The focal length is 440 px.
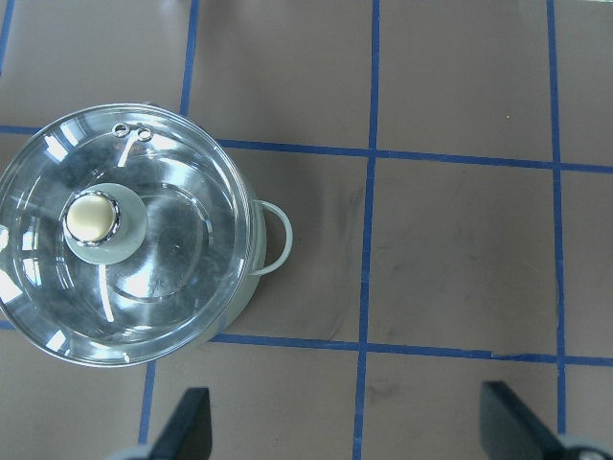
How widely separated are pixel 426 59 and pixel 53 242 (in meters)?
0.491

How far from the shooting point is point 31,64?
0.566 m

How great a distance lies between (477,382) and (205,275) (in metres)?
0.338

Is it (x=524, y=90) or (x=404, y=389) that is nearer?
(x=404, y=389)

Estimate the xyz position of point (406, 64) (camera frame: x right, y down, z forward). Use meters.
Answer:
(0.123, -0.212, 0.577)

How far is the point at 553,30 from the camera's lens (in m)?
0.588

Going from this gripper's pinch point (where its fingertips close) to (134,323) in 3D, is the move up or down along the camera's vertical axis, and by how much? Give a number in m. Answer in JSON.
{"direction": "down", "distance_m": 0.042}

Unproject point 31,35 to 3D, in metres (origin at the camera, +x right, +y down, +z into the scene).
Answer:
(-0.366, -0.249, 0.572)

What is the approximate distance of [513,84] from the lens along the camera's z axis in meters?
0.576

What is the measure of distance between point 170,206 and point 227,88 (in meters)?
0.179

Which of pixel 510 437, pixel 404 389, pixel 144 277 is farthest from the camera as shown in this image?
pixel 404 389

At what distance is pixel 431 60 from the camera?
57.8 cm

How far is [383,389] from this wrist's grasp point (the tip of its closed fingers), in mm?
386

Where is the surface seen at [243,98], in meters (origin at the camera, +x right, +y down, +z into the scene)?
(-0.087, -0.164, 0.565)

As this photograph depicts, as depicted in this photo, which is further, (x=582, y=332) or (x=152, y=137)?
(x=582, y=332)

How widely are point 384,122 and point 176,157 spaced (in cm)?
26.2

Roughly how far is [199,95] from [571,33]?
499 millimetres

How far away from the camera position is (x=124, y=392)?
0.510 metres

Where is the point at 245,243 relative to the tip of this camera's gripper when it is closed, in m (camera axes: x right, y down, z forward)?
(-0.073, -0.044, 0.251)

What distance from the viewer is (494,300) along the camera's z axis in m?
0.534

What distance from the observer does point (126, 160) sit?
470mm

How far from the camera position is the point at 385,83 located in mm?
572

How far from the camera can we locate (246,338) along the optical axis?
1.713 feet

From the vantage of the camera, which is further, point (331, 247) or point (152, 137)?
point (331, 247)

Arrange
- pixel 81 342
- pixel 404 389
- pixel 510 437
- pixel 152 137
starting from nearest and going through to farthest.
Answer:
1. pixel 510 437
2. pixel 81 342
3. pixel 152 137
4. pixel 404 389

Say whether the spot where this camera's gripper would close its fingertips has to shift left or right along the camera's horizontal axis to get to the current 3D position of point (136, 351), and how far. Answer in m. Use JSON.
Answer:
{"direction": "left", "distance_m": 0.167}

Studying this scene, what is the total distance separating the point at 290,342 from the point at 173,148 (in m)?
0.256
